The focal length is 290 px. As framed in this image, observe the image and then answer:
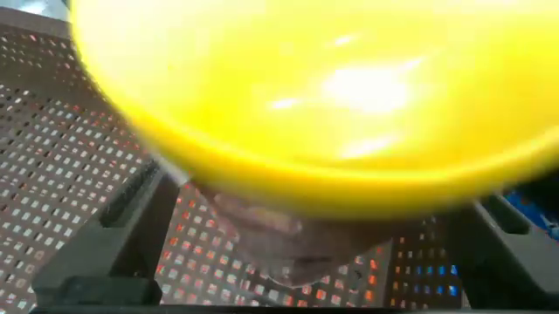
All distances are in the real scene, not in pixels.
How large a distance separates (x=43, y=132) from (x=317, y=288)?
0.307 metres

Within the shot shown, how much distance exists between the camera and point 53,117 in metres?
0.293

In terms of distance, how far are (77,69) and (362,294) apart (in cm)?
33.4

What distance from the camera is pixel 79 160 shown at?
0.274m

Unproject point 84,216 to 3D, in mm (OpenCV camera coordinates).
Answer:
(-170, 49, 247)

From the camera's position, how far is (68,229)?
0.790 ft

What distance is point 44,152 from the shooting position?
0.280 meters

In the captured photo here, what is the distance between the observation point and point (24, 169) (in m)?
0.275

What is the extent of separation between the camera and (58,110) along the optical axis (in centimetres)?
29.6

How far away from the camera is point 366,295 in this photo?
21.4 centimetres

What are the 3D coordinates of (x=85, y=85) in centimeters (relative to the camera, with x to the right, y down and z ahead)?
(-20.2, -7.8, 29.4)

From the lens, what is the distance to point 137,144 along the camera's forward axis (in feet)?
0.909

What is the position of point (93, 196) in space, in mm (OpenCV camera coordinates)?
(-168, 32, 257)

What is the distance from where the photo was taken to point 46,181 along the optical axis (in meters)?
0.267
